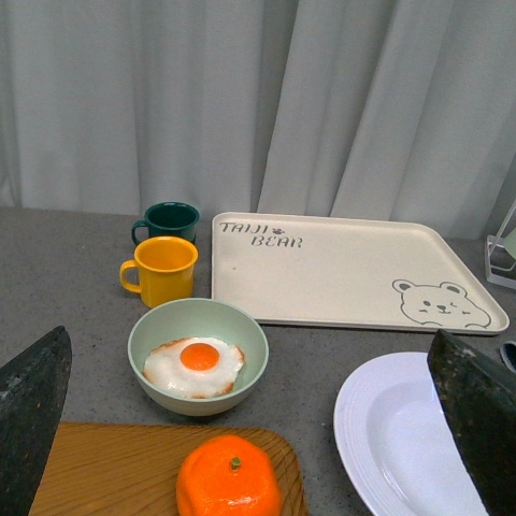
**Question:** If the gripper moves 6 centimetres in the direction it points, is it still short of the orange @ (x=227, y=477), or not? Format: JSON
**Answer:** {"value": true}

